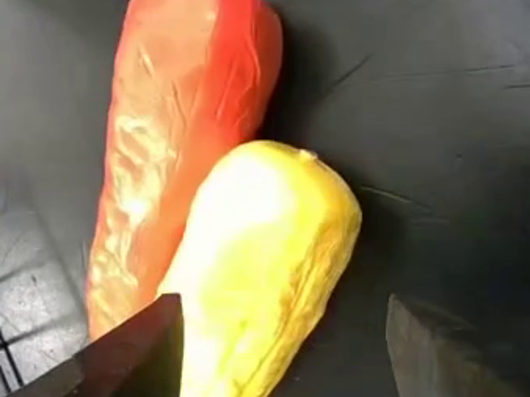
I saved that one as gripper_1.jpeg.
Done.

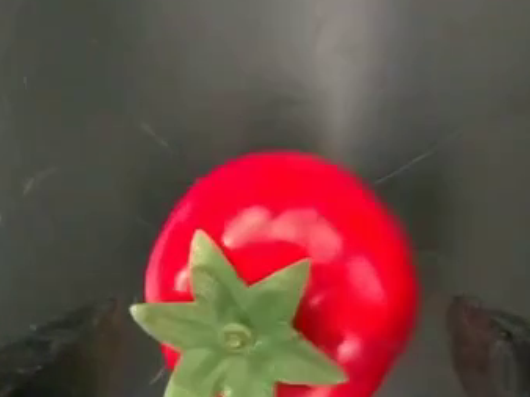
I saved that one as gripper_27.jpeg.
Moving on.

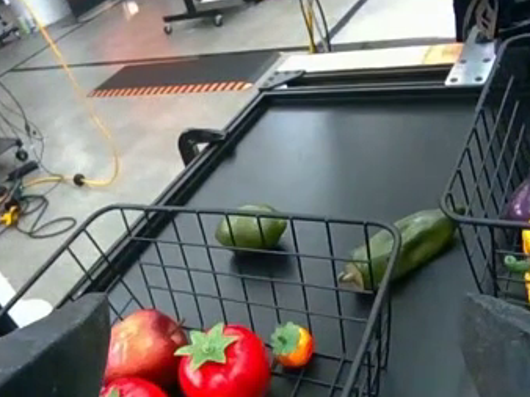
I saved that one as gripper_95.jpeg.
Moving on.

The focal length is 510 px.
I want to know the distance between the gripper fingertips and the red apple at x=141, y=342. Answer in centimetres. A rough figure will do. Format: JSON {"estimate_cm": 32}
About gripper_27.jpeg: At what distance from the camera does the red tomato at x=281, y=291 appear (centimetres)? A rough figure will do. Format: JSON {"estimate_cm": 10}
